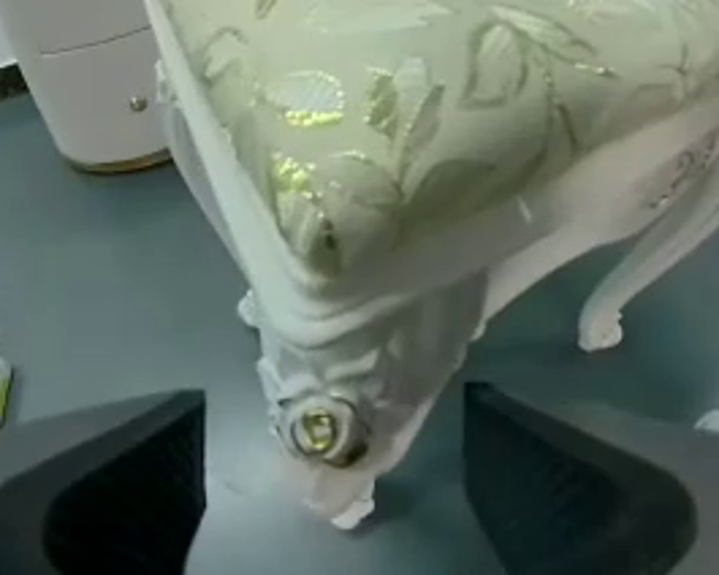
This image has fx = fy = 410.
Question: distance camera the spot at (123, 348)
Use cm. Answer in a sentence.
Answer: Seen from the camera, the spot at (123, 348) lies at a depth of 49.1 cm.

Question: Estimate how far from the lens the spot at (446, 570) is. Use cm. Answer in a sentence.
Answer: From the viewpoint of this photo, the spot at (446, 570) is 36.0 cm away.

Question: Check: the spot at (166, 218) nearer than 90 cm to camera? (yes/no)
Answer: yes

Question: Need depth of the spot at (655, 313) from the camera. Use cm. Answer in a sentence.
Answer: The spot at (655, 313) sits 50.3 cm from the camera.

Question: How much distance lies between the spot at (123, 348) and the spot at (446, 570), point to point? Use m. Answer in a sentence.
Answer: Between the spot at (123, 348) and the spot at (446, 570), the distance is 0.444 m.

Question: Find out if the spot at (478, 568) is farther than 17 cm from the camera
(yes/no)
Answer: yes

